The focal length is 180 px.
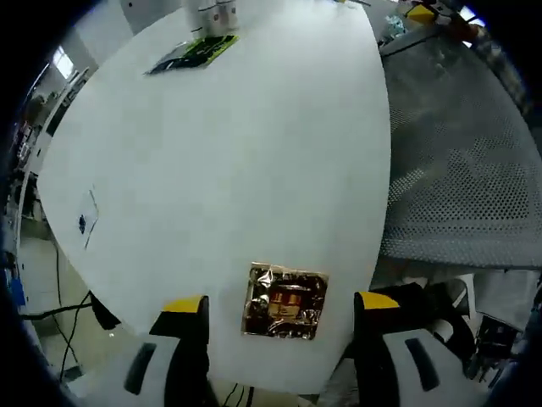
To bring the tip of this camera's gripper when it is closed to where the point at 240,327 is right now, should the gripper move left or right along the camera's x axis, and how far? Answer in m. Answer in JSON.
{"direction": "left", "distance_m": 0.031}

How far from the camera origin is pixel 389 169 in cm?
15.6

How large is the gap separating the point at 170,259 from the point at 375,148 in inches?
8.95

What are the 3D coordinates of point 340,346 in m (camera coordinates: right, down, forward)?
(0.057, 0.122, 0.126)

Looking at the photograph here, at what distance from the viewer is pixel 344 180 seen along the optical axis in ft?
0.498

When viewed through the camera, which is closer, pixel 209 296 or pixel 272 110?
pixel 209 296

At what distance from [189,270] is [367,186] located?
0.176m

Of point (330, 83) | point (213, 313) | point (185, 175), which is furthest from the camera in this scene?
point (330, 83)

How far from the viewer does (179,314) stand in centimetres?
7.5

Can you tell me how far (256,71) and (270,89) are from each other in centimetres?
4.6

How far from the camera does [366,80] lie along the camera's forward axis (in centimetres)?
18.0

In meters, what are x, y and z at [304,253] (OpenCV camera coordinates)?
(0.020, 0.032, 0.140)

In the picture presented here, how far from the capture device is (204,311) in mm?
86

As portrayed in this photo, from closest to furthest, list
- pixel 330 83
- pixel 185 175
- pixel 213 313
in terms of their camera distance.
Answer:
pixel 213 313 < pixel 185 175 < pixel 330 83

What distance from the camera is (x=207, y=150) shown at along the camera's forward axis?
154 millimetres

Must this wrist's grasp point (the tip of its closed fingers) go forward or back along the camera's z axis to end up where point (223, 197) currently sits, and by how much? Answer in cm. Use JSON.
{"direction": "forward", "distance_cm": 2.2}

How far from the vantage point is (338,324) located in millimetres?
130

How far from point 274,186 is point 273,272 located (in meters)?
0.071

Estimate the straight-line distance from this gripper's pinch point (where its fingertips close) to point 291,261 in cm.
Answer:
2.3

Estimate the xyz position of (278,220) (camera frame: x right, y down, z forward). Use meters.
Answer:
(-0.001, 0.005, 0.144)

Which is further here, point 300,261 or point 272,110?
point 272,110

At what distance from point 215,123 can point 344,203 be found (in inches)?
5.88

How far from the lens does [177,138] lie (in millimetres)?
157

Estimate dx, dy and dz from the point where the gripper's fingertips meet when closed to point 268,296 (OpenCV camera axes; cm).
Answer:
(-0.6, 1.6, 1.0)

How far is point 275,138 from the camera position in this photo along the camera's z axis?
15.7cm

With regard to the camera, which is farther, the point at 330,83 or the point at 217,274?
the point at 330,83

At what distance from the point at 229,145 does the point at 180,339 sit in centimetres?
15.6
